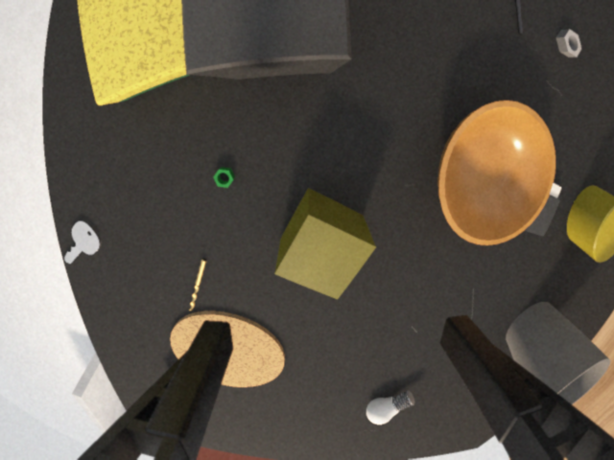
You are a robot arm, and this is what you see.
From where this photo was taken, how far away is the key @ (83, 240)? Around 17.0 centimeters.
From where this photo was taken, how far away is the plug @ (546, 213)? Around 15.3 centimeters.
From where this photo was taken, how far away is the coaster @ (249, 351)? Around 21.5 centimeters.
From where this photo was taken, how far away is the bowl @ (496, 172)? Around 14.7 centimeters.
From where this photo was taken, how far away is the cube @ (323, 245)? Around 13.3 centimeters.
From where this photo was taken, how far away is the nut @ (220, 180)? Around 15.3 centimeters.
Estimate the distance between the camera and the block @ (265, 37). 6.4 centimeters from the camera.
